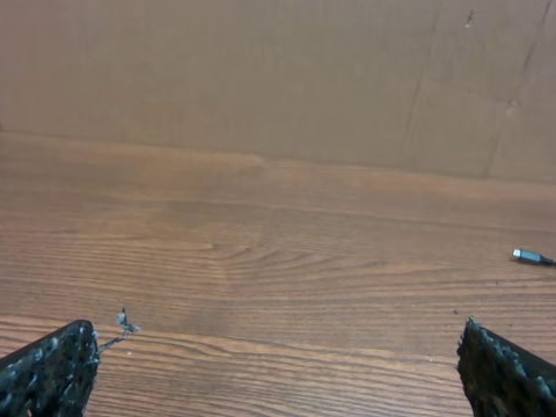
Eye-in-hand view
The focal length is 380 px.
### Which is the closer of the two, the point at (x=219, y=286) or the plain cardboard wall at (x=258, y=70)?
The point at (x=219, y=286)

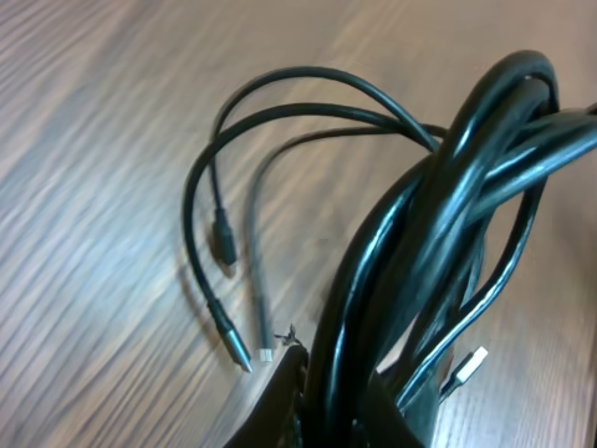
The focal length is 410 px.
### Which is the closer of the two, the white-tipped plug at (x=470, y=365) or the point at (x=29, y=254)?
The point at (x=29, y=254)

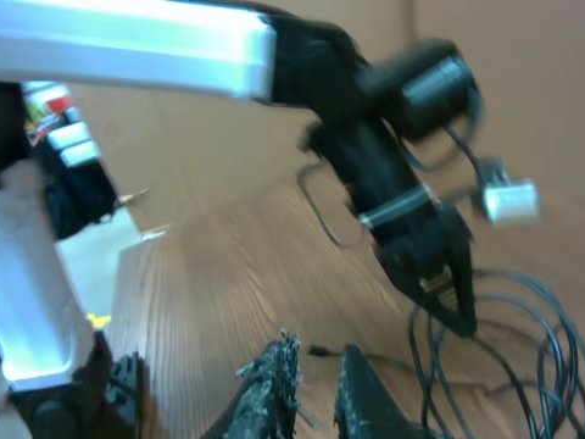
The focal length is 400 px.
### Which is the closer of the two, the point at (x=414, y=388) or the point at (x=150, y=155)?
The point at (x=414, y=388)

